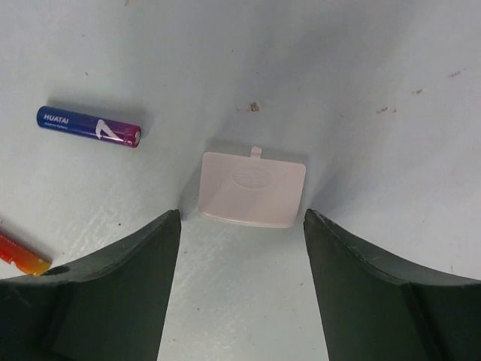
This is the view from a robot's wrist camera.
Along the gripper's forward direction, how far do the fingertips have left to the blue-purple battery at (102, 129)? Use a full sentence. The along-axis distance from the fingertips to the blue-purple battery at (102, 129) works out to 16 millimetres.
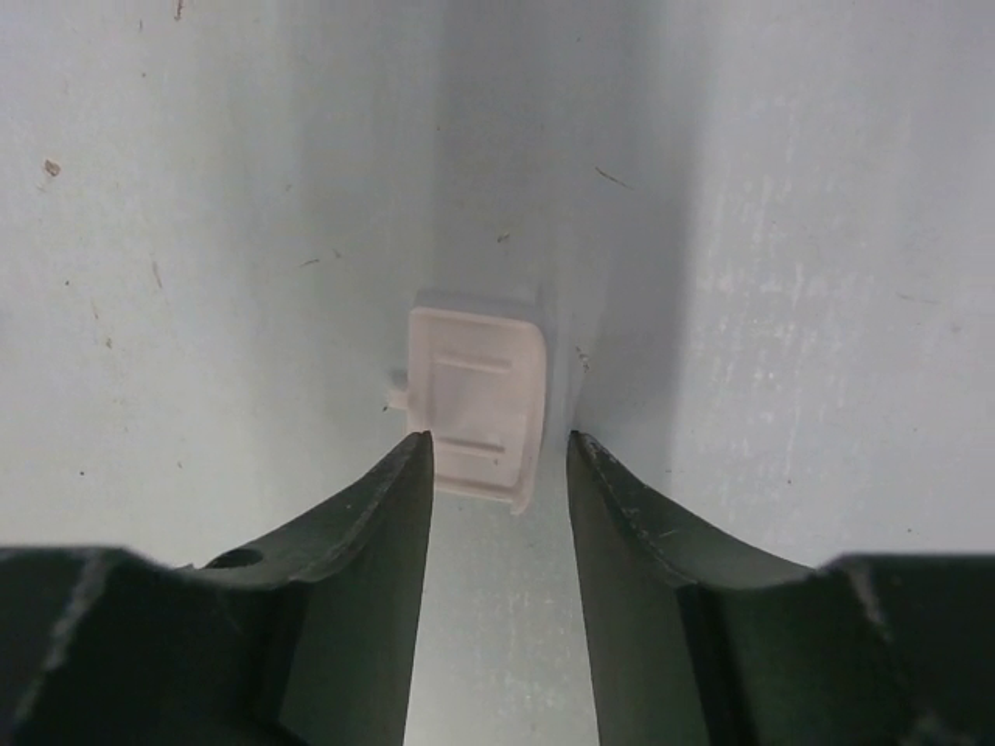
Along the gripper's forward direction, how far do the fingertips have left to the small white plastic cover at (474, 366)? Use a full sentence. The along-axis distance from the fingertips to the small white plastic cover at (474, 366) works out to 17 millimetres.
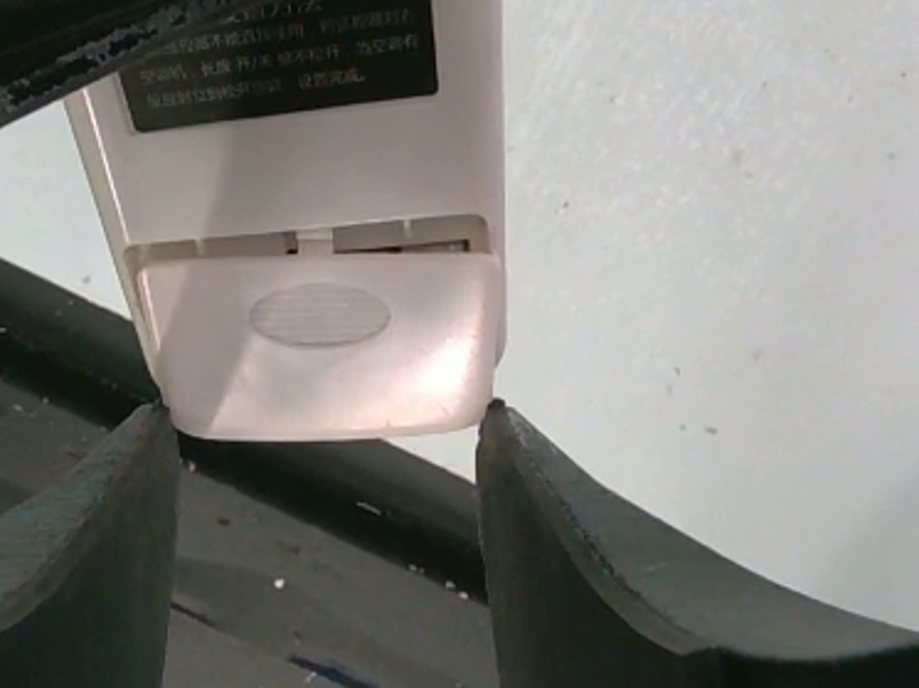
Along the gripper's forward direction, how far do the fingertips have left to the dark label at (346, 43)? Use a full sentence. The along-axis distance from the fingertips to the dark label at (346, 43) works out to 18 millimetres.
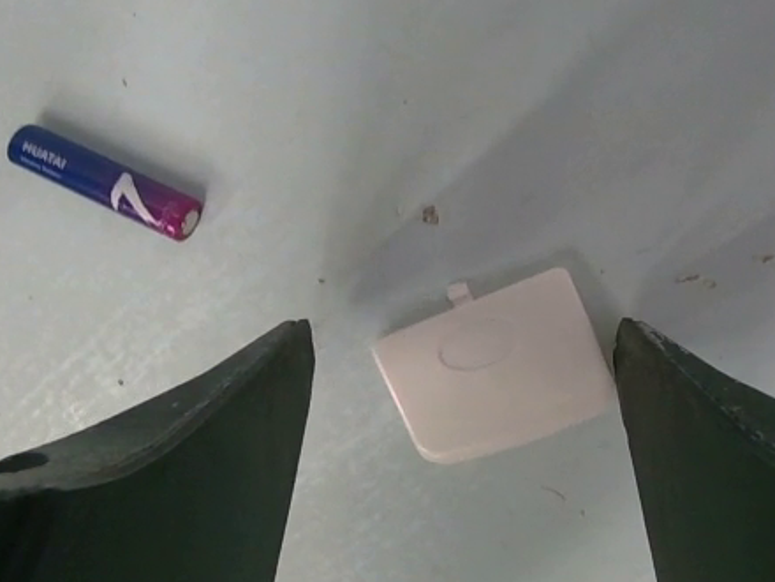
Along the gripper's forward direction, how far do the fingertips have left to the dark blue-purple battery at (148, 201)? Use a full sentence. The along-axis distance from the fingertips to the dark blue-purple battery at (148, 201) works out to 24 millimetres.
